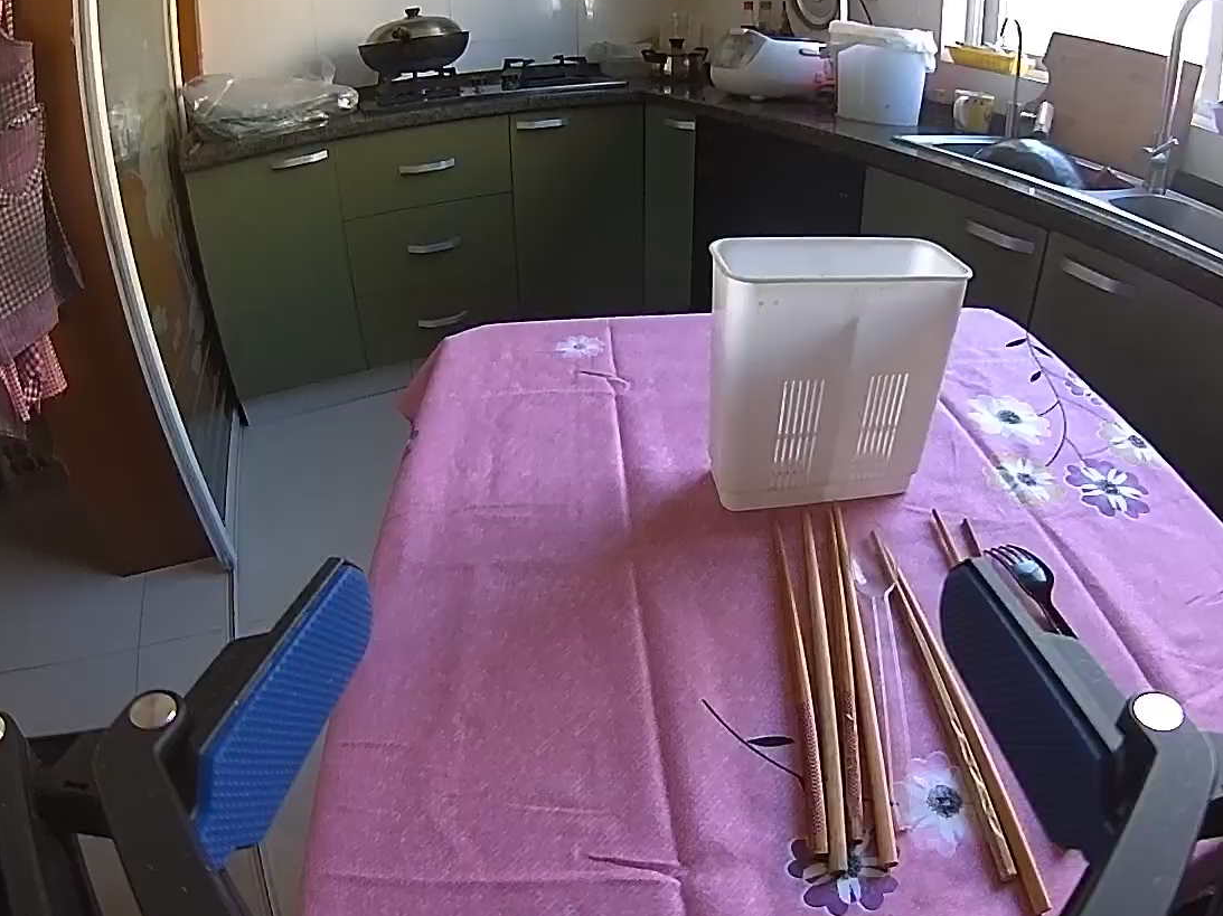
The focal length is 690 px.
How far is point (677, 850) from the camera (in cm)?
23.4
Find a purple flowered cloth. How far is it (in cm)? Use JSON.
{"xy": [557, 852], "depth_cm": 23.2}
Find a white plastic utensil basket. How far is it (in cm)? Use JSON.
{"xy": [830, 337], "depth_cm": 36.3}
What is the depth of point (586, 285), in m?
2.066
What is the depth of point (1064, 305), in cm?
87.1
